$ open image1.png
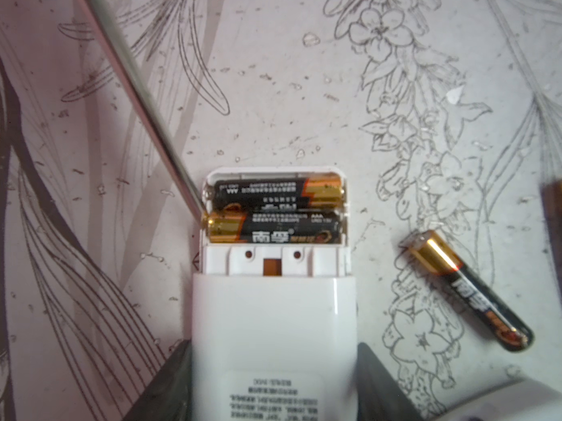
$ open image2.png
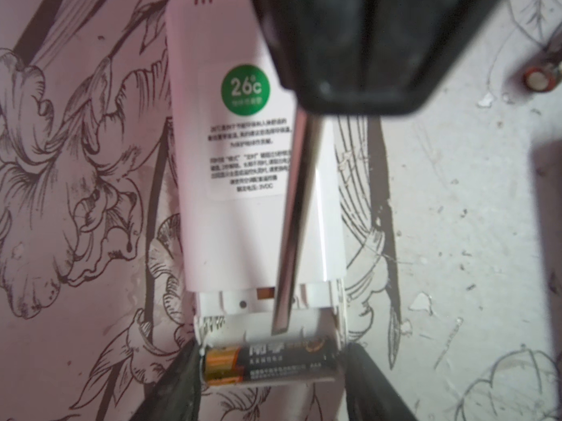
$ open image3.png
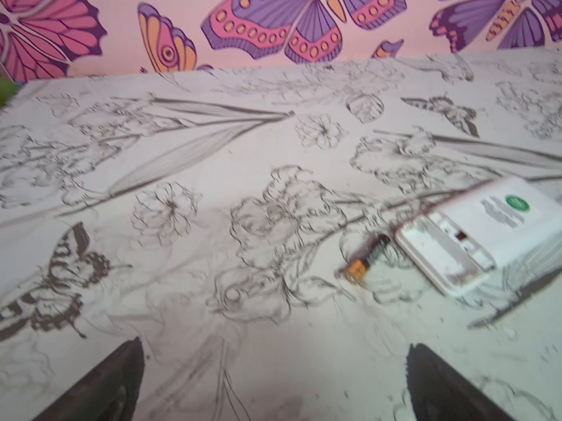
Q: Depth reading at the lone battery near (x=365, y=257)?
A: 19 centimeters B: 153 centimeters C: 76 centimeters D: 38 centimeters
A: A
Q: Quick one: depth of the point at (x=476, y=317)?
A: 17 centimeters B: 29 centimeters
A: A
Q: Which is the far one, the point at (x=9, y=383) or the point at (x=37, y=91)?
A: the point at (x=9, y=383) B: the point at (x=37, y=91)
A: B
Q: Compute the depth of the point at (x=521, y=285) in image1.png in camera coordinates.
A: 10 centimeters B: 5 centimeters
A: A
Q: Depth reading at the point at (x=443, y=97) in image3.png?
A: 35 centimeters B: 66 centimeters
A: A
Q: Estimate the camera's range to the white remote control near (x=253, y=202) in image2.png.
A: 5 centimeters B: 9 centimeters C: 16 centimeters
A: B
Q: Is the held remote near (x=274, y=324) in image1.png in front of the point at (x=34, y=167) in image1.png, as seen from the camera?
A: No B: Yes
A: B
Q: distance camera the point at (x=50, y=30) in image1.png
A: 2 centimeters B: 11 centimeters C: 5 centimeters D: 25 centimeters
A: B
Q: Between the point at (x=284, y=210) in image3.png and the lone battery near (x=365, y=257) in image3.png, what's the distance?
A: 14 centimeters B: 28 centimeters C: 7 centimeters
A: C
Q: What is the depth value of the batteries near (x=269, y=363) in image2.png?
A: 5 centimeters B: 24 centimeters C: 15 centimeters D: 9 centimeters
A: D
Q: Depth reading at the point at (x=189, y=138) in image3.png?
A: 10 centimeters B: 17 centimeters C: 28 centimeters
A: C
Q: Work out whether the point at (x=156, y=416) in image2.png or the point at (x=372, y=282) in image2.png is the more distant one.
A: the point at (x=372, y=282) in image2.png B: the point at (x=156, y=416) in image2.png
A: A
